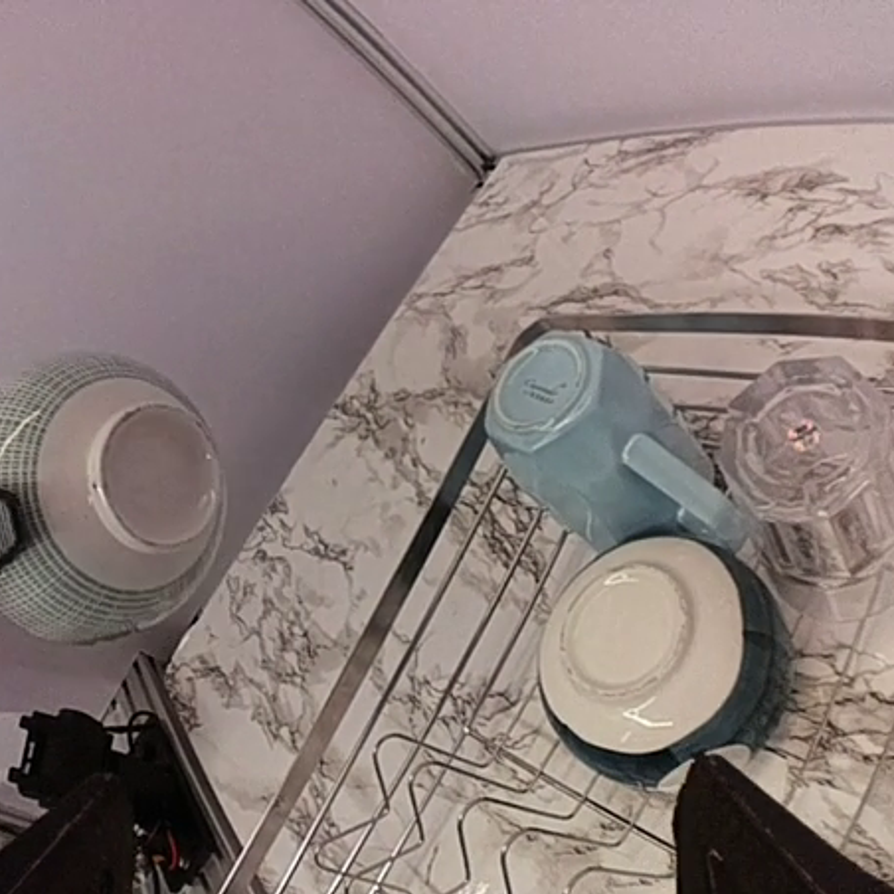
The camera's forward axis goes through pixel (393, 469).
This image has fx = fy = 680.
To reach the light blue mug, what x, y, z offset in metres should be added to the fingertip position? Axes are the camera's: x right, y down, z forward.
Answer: (0.074, -0.066, 0.172)
